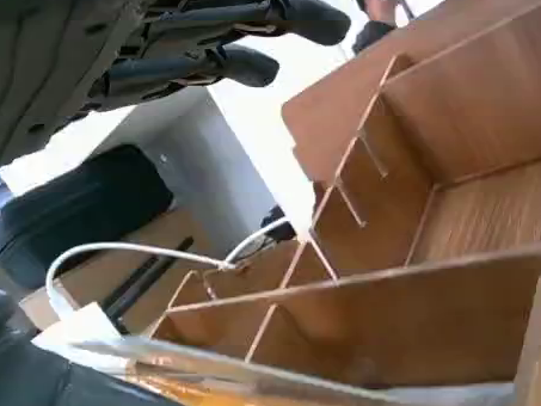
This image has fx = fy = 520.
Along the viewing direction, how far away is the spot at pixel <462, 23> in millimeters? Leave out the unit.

203

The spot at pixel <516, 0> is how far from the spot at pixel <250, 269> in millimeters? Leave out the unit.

176

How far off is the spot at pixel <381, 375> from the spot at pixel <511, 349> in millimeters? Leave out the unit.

50

